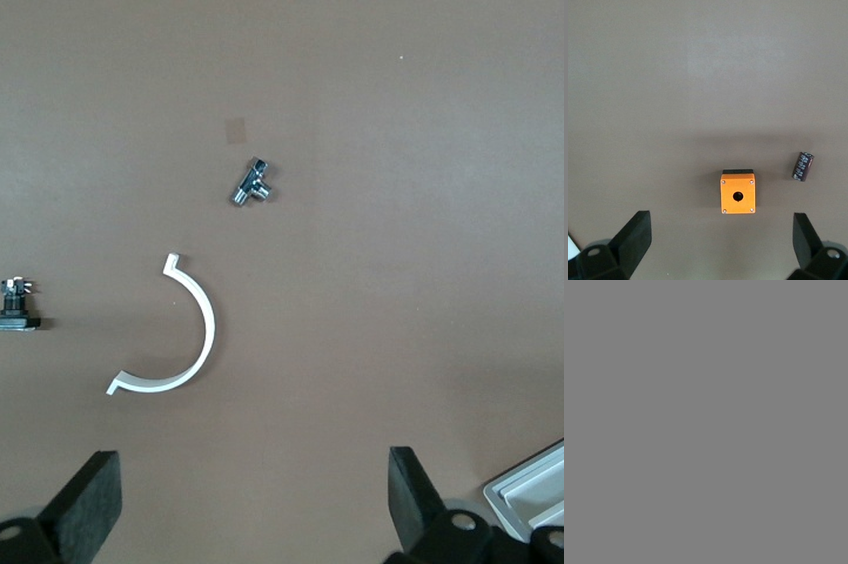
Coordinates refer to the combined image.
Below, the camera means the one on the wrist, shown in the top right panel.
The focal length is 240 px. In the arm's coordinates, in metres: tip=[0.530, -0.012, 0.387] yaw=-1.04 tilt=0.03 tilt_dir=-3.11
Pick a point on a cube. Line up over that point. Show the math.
Cube: at (738, 195)
Where the gripper would land: (736, 132)
Gap right in the picture ≈ 0.002 m
Gap up in the picture ≈ -0.129 m
Picture right, in the arm's axes = (cos(yaw), sin(yaw)) = (cos(-1.04), sin(-1.04)) = (0.506, -0.862)
Picture up, in the arm's axes = (-sin(yaw), cos(yaw)) = (0.862, 0.506)
Move = gap right × picture right + gap up × picture up = 0.002 × (0.506, -0.862) + (-0.129) × (0.862, 0.506) = (-0.110, -0.067) m
Target = tip + move = (0.530, -0.012) + (-0.110, -0.067) = (0.420, -0.079) m
Length of the move = √((-0.110)² + (-0.067)²) = 0.129 m
Lined up before moving (within 0.02 m)? 0.129 ≥ 0.02, so no
